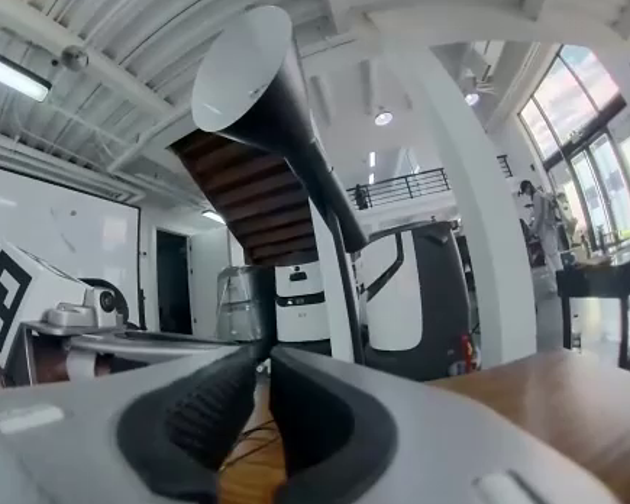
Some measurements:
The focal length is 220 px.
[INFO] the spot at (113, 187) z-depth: 1970 millimetres.
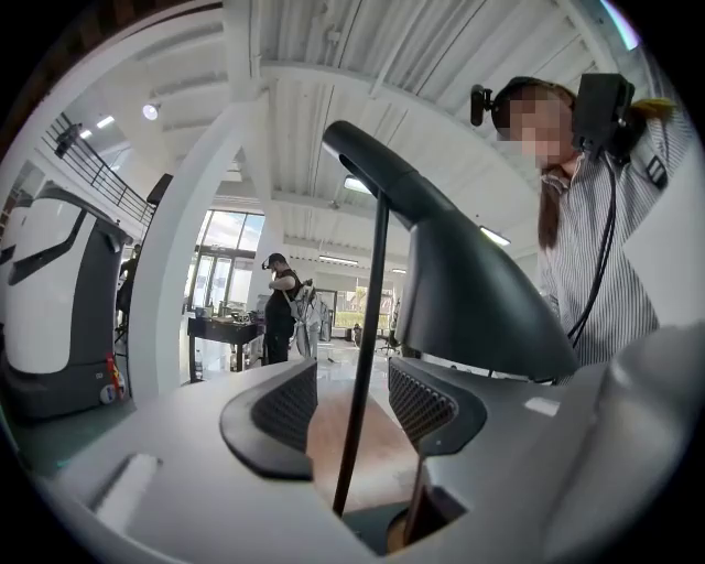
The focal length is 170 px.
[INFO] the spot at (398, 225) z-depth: 3275 millimetres.
